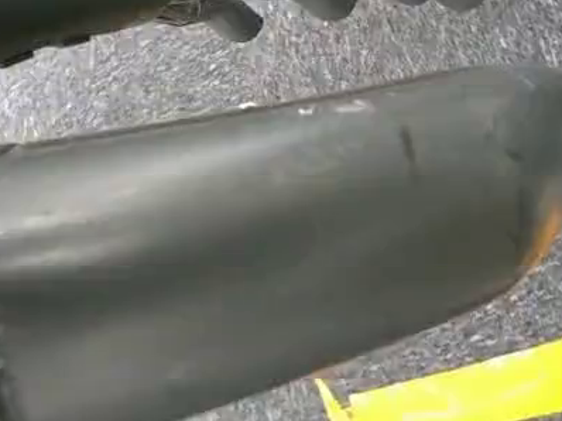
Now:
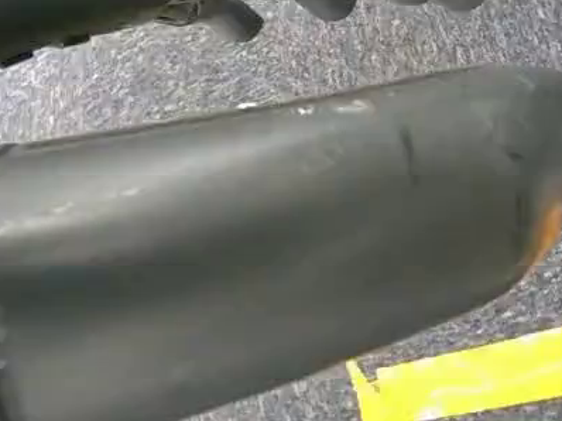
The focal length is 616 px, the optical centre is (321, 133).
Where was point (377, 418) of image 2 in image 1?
out of view
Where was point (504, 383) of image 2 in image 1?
[474, 407]
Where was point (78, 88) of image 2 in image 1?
[52, 117]
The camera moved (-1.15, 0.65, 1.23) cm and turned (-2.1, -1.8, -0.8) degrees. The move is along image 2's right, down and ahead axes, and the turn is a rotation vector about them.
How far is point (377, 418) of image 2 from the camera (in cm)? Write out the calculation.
Match in image 1: out of view, so can't triangulate
Depth ~ 62.3 cm
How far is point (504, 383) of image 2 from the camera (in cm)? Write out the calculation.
Match in image 1: (474, 407)
Lens distortion: small
Corrected for the turn = (474, 407) rotated by (2.1, 1.8, 0.8) degrees = (488, 385)
Disparity in x = 488 - 504 = -16 px
Pixels from centre = 488 - 321 = 167 px
Depth = (focal length * move right - pixels from centre * move ahead) / disparity = (616 * (-1.15) - 167 * 1.23) / (-16) = (-708.4 - 205.41) / (-16) = -913.81 / (-16) = 57.1 cm
